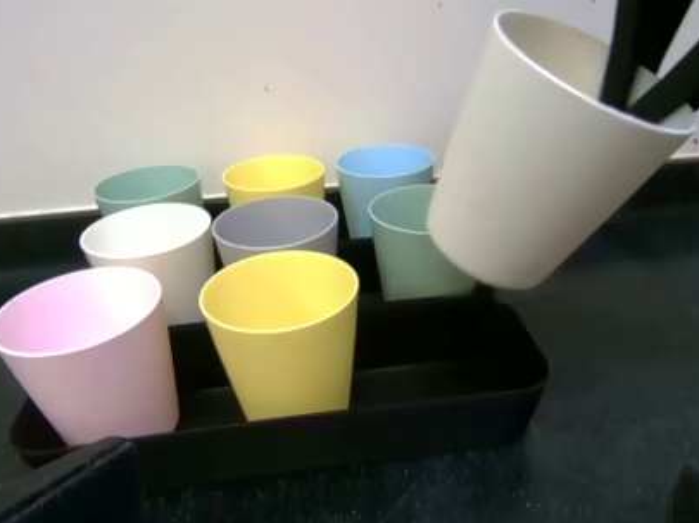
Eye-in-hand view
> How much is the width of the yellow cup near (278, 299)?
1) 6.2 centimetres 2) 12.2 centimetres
1) 6.2 centimetres
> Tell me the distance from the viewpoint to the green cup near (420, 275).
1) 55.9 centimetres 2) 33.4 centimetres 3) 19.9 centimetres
2) 33.4 centimetres
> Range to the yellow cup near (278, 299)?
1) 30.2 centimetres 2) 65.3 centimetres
1) 30.2 centimetres
